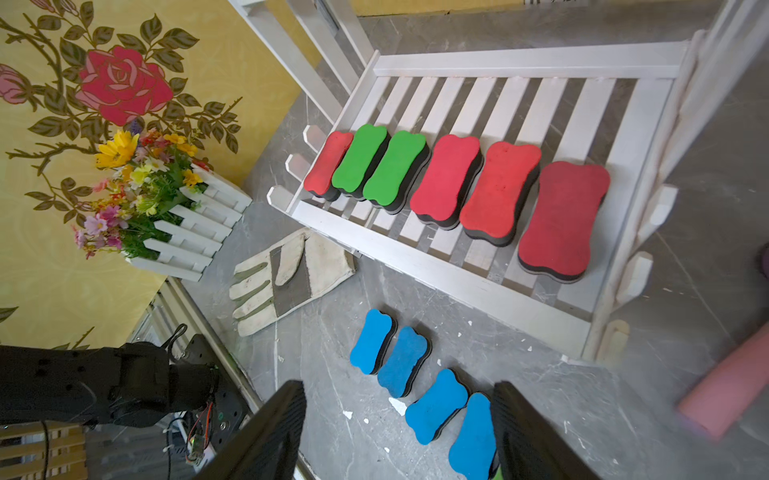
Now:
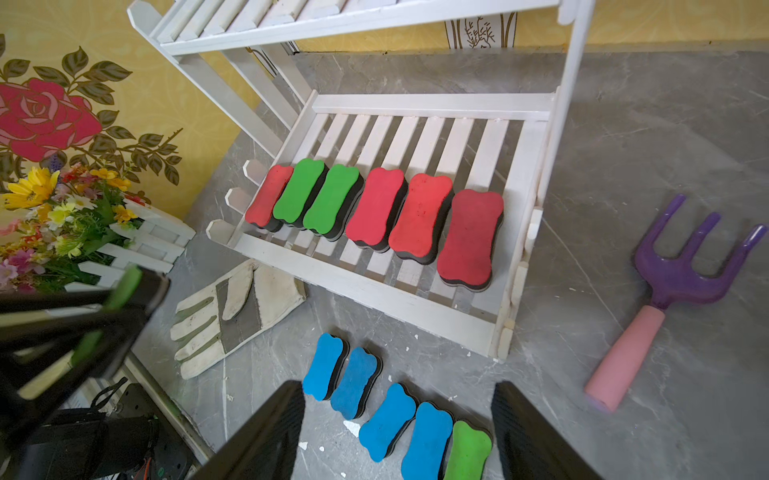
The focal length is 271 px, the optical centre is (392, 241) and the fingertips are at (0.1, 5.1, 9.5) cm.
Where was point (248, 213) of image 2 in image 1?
[307, 181]
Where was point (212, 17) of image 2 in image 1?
out of view
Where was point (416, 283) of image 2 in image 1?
[488, 266]
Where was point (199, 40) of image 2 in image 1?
out of view
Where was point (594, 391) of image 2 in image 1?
[690, 411]
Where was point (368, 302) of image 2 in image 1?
[432, 282]
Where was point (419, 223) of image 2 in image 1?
[497, 199]
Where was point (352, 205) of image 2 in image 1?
[416, 175]
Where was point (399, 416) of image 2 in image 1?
[449, 402]
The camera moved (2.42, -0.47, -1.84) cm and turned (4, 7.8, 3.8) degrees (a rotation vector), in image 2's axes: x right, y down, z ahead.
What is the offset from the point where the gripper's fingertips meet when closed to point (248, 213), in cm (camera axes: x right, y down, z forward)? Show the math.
Same point in image 1: (307, 181)
Lens distortion: small
With the camera's turn undone = (307, 181) rotated by (-4, -7.8, -3.8) degrees = (262, 205)
Parallax in x = 262 − 248 = 14 px
Pixels from centre = 262 − 392 = -130 px
Depth = (focal length × move right − pixels from centre × move ahead) ÷ parallax = (271 × 2.42 − (-130) × (-1.84)) ÷ 14 = (655.82 − 239.2) ÷ 14 = 416.62 ÷ 14 = 29.8 cm
Right of the camera ≈ -15.8 cm
Down from the camera ≈ -2.9 cm
From the fingertips = (right, down, depth) − fingertips = (-15.8, -2.9, 29.8) − (0.1, 5.1, 9.5) = (-15.9, -8.0, 20.3) cm
Between the fingers? no
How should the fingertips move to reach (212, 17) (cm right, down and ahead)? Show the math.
Same point in image 1: out of view, so can't triangulate
Depth by eye ≈ 19.4 cm
Right of the camera ≈ -13.0 cm
Down from the camera ≈ -15.0 cm
From the fingertips = (right, down, depth) − fingertips = (-13.0, -15.0, 19.4) − (0.1, 5.1, 9.5) = (-13.1, -20.1, 9.9) cm
Between the fingers? no
